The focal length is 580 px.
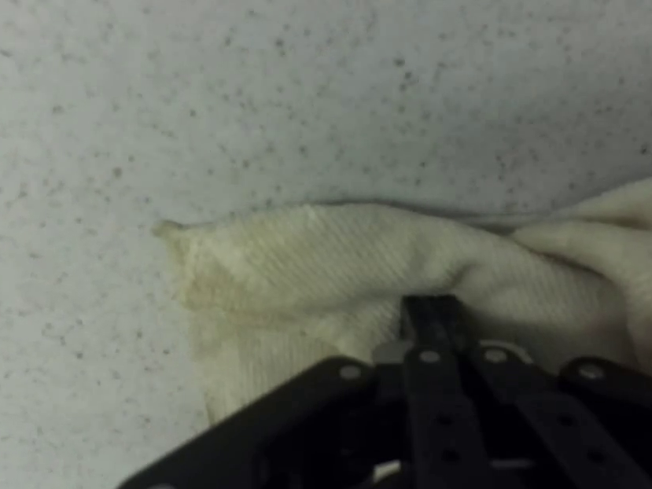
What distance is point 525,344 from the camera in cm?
16.3

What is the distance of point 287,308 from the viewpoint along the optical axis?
0.533ft

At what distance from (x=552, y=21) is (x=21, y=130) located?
0.131m

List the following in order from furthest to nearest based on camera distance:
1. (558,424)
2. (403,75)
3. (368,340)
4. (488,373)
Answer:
1. (368,340)
2. (403,75)
3. (488,373)
4. (558,424)

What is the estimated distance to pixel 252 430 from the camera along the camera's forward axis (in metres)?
0.101

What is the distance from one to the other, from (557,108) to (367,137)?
0.159ft

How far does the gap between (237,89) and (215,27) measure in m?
0.015

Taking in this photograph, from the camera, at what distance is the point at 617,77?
145 mm

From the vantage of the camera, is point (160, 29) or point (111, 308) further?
point (111, 308)

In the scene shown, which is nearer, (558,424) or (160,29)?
(558,424)

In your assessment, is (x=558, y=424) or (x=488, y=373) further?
(x=488, y=373)

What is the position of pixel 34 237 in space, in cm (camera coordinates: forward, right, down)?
(15.6, -7.9, -0.2)

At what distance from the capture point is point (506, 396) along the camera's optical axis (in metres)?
0.110

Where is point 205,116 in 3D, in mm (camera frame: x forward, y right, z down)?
(143, -30, -32)

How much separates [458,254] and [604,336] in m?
0.049

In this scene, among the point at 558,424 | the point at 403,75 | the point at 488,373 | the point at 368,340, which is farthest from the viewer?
the point at 368,340

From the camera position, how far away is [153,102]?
14.1cm

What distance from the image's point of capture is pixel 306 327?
0.542 ft

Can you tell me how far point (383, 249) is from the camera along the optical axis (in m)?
0.155

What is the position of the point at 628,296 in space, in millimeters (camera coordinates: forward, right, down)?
(154, 80, 14)

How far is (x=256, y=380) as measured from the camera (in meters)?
0.169

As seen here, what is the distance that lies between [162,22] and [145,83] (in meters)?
0.015

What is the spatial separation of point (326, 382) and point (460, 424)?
0.097 feet
